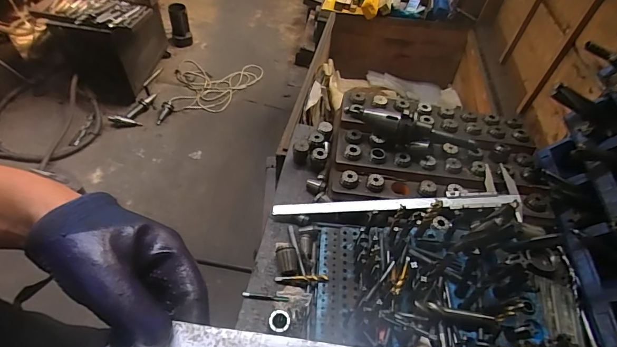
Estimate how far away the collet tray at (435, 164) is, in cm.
66.2
